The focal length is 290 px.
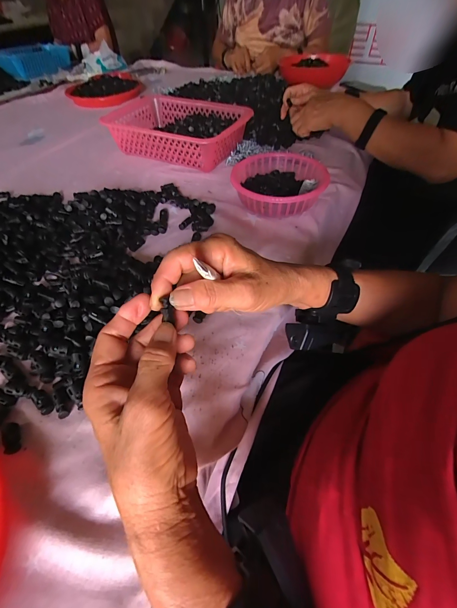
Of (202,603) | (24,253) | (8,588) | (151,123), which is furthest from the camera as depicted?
(151,123)

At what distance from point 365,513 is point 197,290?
0.196m

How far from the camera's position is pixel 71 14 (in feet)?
4.007

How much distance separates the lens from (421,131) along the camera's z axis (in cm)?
51.1

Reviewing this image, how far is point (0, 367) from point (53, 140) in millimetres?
648

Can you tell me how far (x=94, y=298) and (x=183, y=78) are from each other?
1178 millimetres

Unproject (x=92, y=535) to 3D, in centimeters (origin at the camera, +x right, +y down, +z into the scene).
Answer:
(-10.8, 18.4, 22.6)

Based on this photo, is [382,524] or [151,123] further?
[151,123]

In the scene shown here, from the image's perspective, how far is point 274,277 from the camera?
0.248 m

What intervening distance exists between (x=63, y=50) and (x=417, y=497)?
1697 mm

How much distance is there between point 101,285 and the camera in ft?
1.149

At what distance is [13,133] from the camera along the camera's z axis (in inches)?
28.93

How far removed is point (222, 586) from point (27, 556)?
16.8 cm

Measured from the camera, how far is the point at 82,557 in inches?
8.59

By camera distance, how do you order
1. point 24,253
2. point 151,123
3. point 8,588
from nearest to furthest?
1. point 8,588
2. point 24,253
3. point 151,123

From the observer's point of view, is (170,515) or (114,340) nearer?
(170,515)

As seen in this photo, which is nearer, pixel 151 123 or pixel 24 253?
pixel 24 253

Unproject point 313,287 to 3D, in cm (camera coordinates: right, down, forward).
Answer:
(8.3, -1.6, 27.7)

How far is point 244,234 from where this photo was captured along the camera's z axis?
0.461 metres

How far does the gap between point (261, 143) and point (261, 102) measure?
18.9 cm

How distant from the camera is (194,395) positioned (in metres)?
0.302

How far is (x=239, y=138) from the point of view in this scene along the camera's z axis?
2.045ft

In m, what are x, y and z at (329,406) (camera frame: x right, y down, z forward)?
(0.111, 0.112, 0.311)
